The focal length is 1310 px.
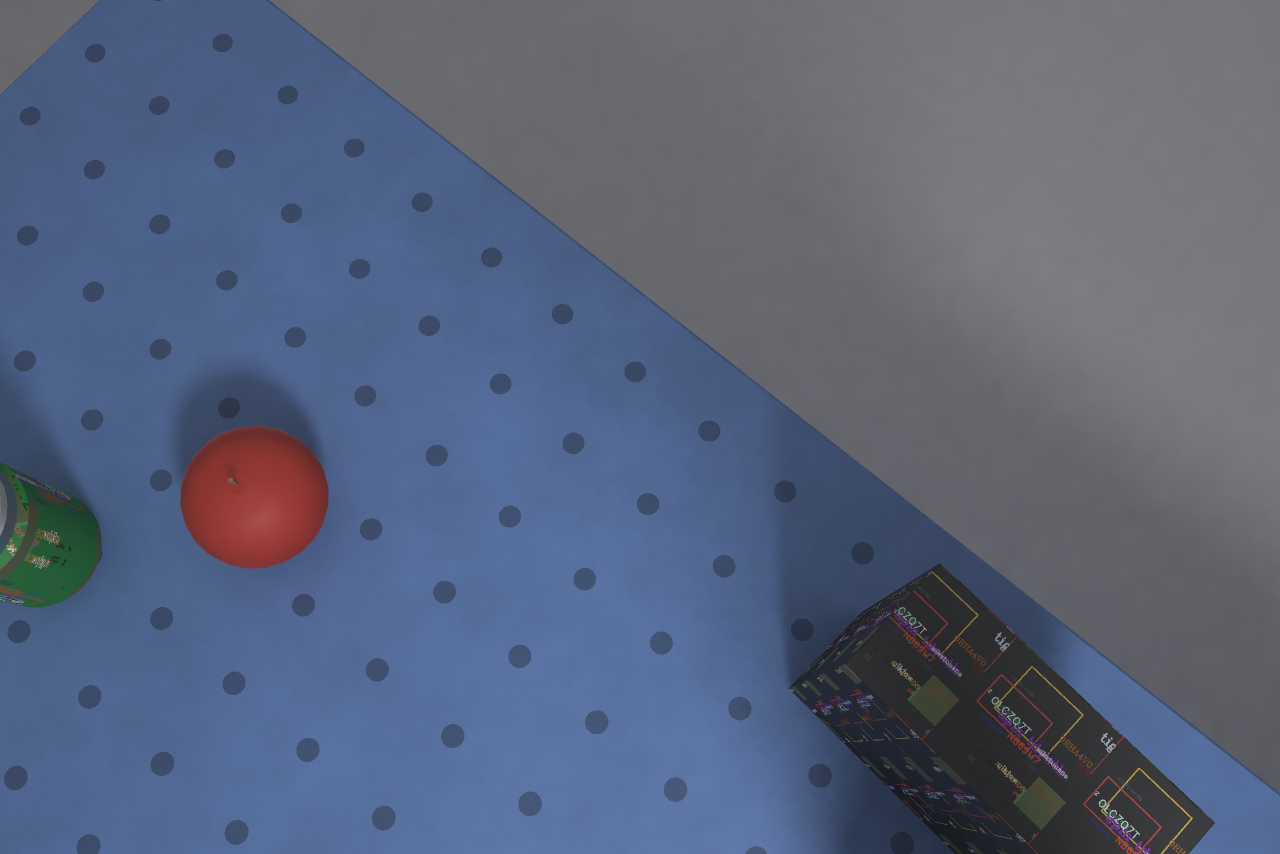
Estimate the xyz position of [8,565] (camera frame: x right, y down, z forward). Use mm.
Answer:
(-329, 72, 680)

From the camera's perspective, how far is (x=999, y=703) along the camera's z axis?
1.834 ft

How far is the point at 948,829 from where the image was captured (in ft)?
2.262

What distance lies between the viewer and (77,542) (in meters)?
0.743

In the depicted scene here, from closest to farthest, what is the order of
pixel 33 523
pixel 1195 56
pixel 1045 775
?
1. pixel 1045 775
2. pixel 33 523
3. pixel 1195 56

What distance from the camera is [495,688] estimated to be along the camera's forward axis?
763 mm

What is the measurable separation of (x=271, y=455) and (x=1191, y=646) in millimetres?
1134

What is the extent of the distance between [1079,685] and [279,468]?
0.477 meters

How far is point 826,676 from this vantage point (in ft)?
2.044

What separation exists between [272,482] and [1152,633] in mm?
1103

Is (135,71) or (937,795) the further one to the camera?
(135,71)

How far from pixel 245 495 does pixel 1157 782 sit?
477 mm

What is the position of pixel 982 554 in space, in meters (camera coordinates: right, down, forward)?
(0.391, 0.146, 1.493)

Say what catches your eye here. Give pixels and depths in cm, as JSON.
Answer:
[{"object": "box", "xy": [988, 733], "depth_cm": 55.6}]

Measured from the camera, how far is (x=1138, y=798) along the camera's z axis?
55.0cm

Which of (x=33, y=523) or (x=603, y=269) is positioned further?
(x=603, y=269)

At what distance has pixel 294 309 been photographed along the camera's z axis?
2.689 ft

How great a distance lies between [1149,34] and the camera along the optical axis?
165.6cm
